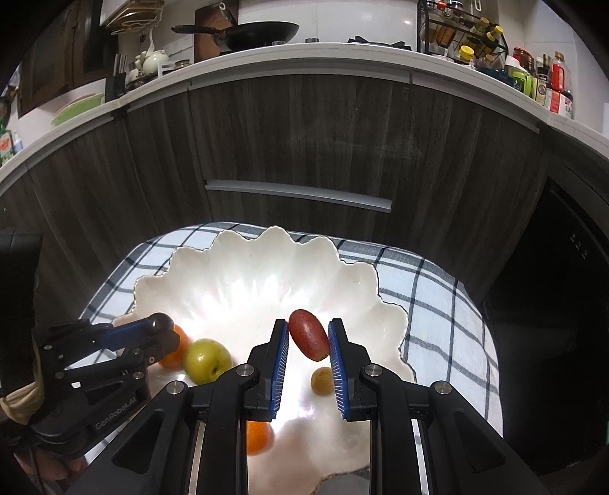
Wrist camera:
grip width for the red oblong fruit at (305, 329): 1.7 cm
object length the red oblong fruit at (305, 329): 3.0 cm
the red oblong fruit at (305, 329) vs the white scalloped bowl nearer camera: the red oblong fruit
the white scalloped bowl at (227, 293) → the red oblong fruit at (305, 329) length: 19.0 cm
